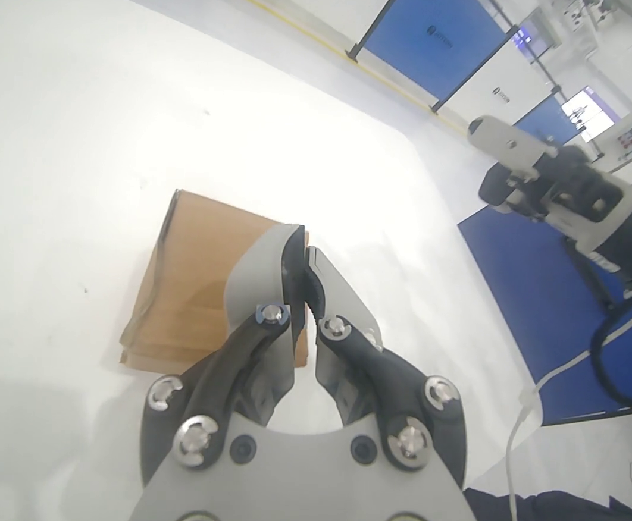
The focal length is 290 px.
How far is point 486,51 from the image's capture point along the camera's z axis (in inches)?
114.08

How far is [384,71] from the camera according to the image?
2.99 metres

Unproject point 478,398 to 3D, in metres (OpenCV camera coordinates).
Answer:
(0.194, 0.166, 0.342)

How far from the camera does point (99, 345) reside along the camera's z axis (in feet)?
0.53

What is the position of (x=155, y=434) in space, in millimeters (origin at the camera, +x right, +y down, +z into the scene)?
(-38, 42, 66)

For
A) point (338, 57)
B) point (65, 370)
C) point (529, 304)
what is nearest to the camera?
point (65, 370)

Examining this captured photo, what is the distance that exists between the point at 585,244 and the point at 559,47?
20.244 ft

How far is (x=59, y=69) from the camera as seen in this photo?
0.754ft

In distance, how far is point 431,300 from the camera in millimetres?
386

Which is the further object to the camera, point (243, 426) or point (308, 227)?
point (308, 227)

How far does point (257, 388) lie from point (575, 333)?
564 mm

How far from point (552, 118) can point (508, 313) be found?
468.1cm

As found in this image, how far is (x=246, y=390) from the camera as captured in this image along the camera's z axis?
0.08m

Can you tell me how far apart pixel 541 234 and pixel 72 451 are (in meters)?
0.65

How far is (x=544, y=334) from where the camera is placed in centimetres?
46.4

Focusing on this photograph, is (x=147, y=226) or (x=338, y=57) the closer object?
(x=147, y=226)

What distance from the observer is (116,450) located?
145 mm
